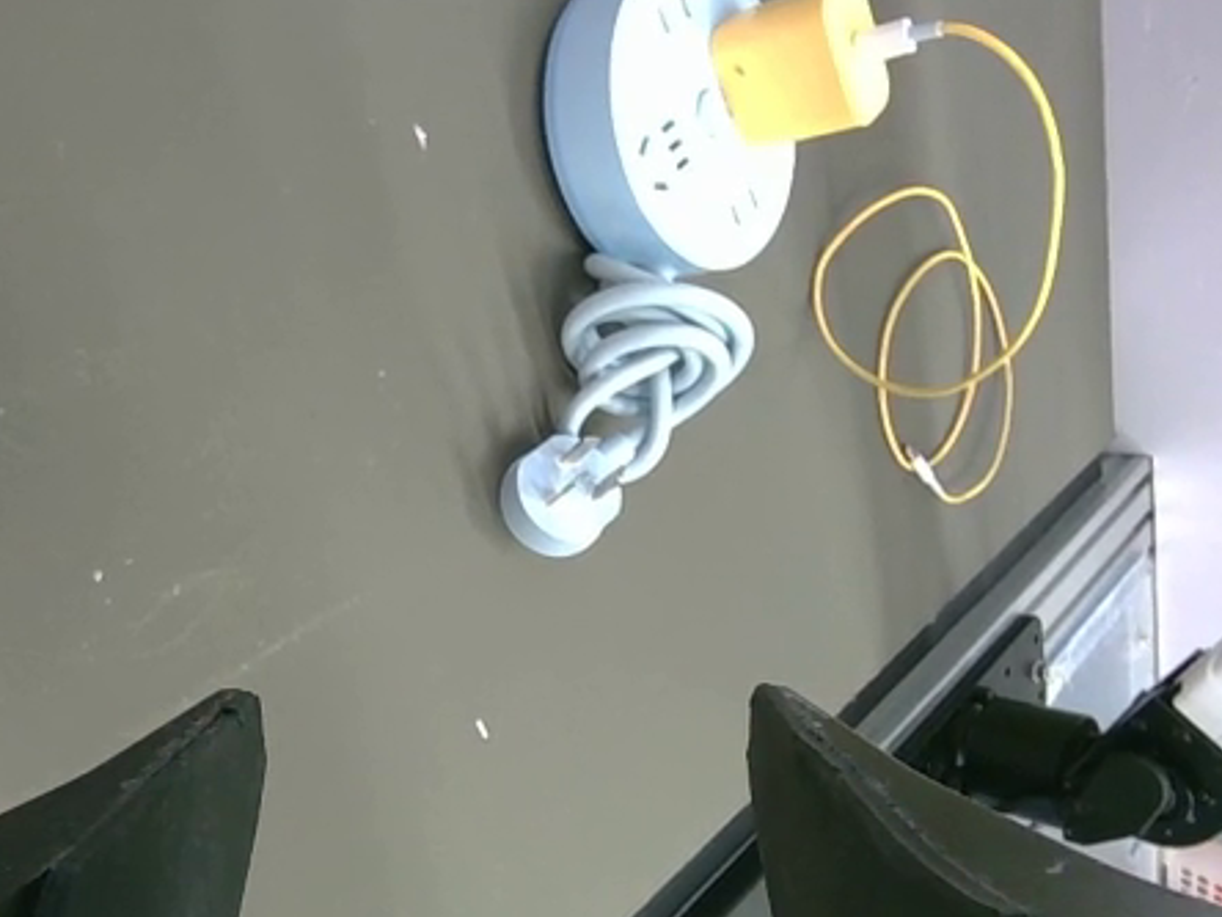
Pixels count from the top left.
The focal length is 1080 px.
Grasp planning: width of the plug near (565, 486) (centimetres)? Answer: 3.9
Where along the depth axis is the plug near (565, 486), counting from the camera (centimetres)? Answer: 34.3
